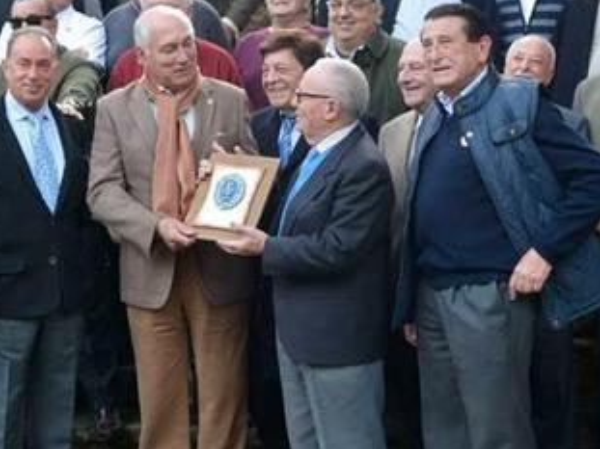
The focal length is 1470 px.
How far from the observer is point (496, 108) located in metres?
5.12

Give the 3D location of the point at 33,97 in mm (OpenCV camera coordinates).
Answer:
(-1050, -502, 5763)

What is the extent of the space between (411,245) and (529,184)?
490 mm

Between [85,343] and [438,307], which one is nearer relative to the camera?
[438,307]

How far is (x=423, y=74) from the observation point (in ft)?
18.4

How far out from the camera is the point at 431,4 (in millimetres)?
7175

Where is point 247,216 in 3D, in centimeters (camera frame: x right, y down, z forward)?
(-19, -3, 544)

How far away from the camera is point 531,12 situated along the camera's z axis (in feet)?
22.8

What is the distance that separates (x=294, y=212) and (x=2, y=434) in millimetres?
1484

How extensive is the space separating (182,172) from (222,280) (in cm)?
47

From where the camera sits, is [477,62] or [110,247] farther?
[110,247]

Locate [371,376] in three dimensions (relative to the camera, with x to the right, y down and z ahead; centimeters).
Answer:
(26, 56, 543)

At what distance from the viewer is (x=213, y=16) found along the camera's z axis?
22.8 feet

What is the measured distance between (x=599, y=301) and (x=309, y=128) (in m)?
1.20

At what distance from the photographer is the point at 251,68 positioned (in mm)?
6980

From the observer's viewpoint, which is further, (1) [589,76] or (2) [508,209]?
(1) [589,76]

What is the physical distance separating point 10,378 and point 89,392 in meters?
0.96

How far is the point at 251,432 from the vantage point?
6.87 meters

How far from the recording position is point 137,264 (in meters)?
5.81

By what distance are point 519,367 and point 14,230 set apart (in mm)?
2013

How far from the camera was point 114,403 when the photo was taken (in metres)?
6.76
